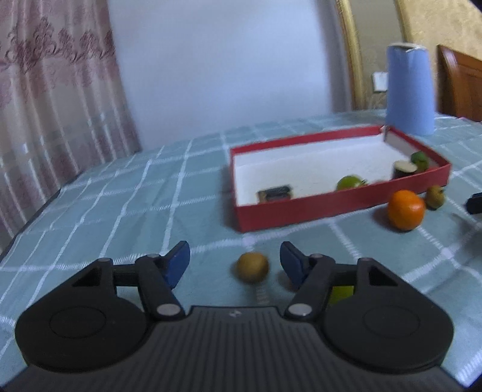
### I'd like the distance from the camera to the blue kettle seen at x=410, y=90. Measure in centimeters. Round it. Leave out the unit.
37

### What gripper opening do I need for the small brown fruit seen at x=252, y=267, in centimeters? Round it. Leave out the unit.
3

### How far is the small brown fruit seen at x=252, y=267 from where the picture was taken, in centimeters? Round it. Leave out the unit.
17

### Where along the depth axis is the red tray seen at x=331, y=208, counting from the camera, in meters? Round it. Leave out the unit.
0.22

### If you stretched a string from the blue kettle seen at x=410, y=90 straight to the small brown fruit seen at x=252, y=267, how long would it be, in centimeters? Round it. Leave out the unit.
54

